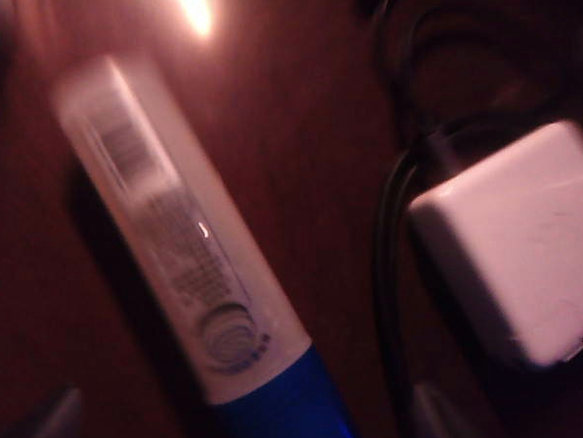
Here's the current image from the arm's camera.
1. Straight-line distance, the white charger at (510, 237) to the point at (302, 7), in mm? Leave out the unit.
135
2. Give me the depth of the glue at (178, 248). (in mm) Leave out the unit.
134
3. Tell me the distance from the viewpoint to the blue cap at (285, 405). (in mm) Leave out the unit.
134
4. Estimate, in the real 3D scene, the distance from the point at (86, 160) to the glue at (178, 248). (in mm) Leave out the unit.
40
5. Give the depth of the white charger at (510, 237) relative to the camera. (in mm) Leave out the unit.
174
